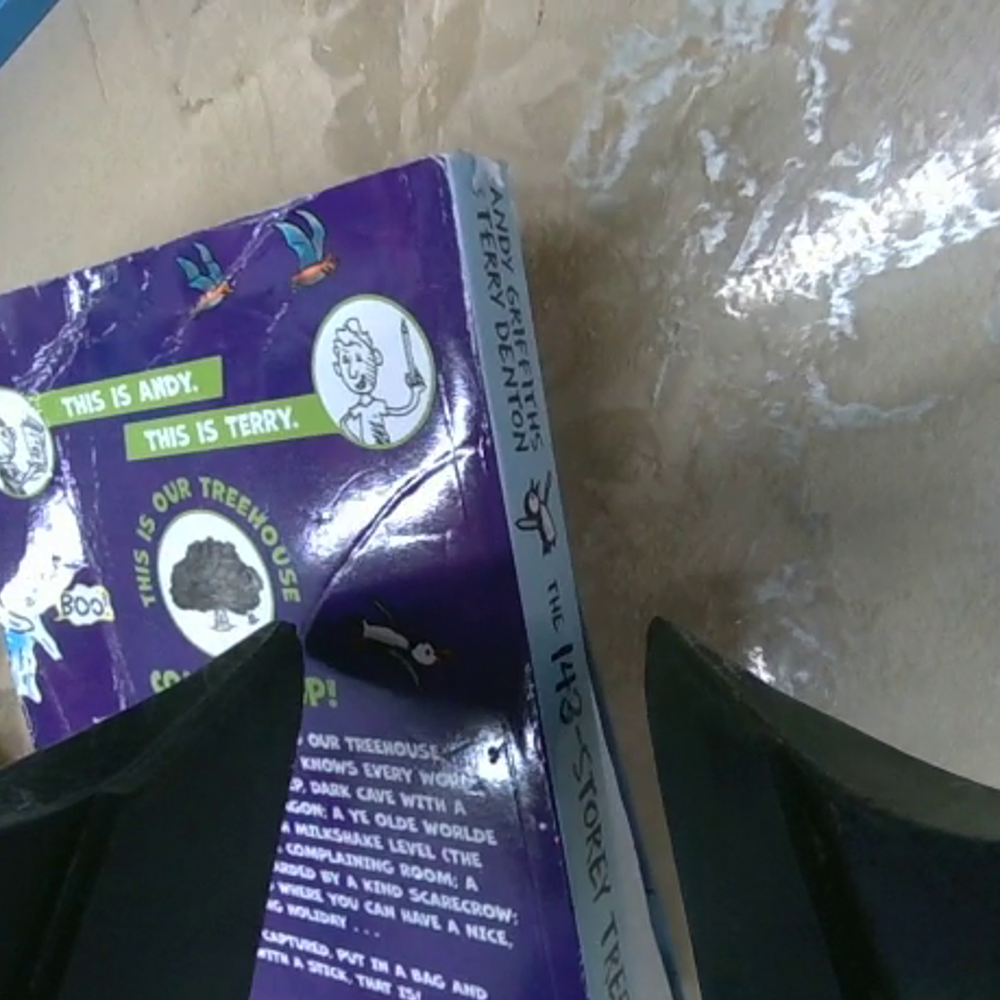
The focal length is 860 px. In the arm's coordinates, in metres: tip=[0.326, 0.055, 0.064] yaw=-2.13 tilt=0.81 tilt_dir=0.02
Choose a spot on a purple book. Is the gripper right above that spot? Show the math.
Purple book: at (201, 502)
Where the gripper would land: (471, 639)
Error right in the image ≈ -0.048 m
Error up in the image ≈ 0.022 m
Image right, in the arm's axes = (cos(yaw), sin(yaw)) = (cos(-2.13), sin(-2.13)) = (-0.531, -0.848)
Image up, in the arm's axes = (-sin(yaw), cos(yaw)) = (0.848, -0.531)
Move = error right * image right + error up * image up = -0.048 * (-0.531, -0.848) + 0.022 * (0.848, -0.531) = (0.044, 0.029) m
Target = tip + move = (0.326, 0.055) + (0.044, 0.029) = (0.370, 0.084) m
Distance to move = sqrt(0.044^2 + 0.029^2) = 0.053 m
Lined up (within 0.02 m)? 0.053 >= 0.02, so no
